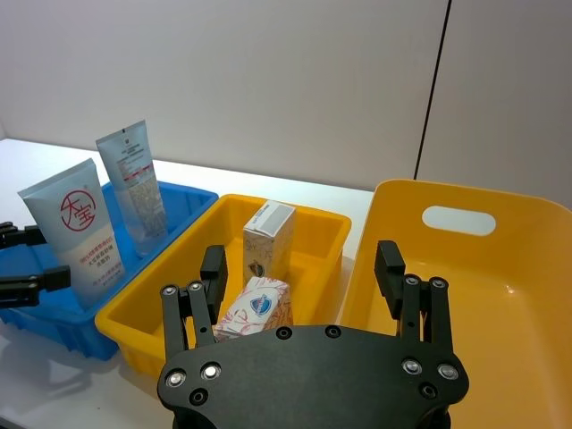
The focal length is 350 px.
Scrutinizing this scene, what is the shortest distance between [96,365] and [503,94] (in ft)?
1.972

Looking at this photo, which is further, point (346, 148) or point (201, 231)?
point (346, 148)

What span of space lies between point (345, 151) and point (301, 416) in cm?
54.6

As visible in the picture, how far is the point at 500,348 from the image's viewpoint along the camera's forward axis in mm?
362

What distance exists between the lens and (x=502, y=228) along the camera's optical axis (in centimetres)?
40.7

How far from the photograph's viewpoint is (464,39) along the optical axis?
1.534 ft

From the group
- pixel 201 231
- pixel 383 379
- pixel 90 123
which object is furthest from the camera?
pixel 90 123

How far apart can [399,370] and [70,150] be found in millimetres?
860

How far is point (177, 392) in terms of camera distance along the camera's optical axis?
10.4 centimetres

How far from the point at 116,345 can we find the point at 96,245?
0.344 feet

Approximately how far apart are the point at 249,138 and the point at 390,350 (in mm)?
572

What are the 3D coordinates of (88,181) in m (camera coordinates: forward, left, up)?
(0.315, 0.180, 0.028)

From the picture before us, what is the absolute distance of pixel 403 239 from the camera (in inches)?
17.88

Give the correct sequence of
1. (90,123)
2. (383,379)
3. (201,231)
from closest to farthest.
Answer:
(383,379)
(201,231)
(90,123)

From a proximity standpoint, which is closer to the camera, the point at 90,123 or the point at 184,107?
the point at 184,107

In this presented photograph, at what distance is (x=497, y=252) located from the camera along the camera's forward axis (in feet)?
1.389

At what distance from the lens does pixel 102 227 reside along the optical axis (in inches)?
13.42

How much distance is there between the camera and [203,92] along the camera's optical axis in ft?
2.030

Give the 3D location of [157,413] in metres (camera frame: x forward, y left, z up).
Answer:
(0.309, 0.116, -0.178)

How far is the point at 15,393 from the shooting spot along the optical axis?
0.325m

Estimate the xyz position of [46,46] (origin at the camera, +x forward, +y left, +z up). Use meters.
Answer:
(0.660, 0.457, 0.318)

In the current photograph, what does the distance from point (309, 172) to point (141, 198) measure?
1.081ft

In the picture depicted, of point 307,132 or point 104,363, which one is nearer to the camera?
point 104,363
